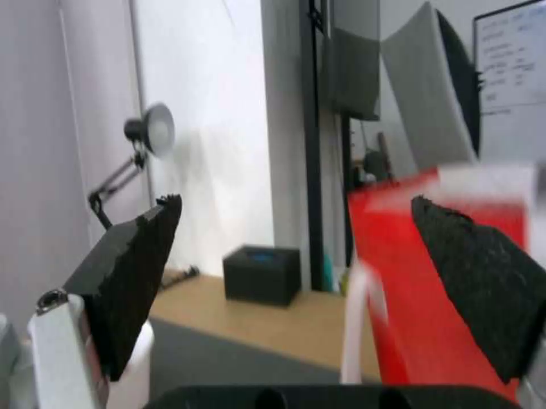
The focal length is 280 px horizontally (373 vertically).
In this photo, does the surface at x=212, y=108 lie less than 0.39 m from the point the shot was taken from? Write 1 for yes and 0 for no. 0
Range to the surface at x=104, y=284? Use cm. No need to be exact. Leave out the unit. 8
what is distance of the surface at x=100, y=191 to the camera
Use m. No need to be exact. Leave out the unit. 0.93
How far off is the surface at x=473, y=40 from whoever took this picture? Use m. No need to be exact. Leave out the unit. 2.18
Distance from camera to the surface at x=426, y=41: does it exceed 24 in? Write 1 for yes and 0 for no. 1
